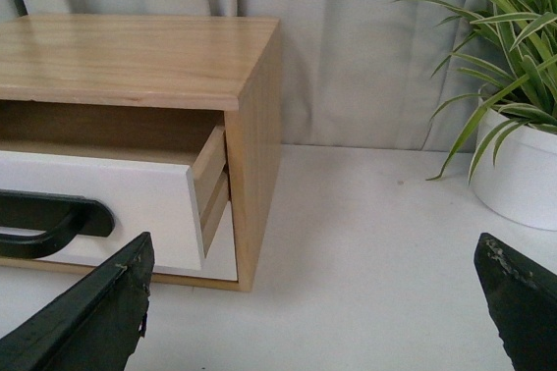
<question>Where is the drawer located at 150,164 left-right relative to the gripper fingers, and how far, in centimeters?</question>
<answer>Left: 8.0 centimeters</answer>
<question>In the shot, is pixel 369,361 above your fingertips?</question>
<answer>No</answer>
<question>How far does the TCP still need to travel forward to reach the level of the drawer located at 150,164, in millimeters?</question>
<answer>Approximately 117 millimeters</answer>
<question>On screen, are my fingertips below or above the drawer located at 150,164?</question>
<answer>Below</answer>
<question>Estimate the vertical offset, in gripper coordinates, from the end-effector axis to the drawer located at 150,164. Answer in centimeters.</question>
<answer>Down: 4.9 centimeters</answer>
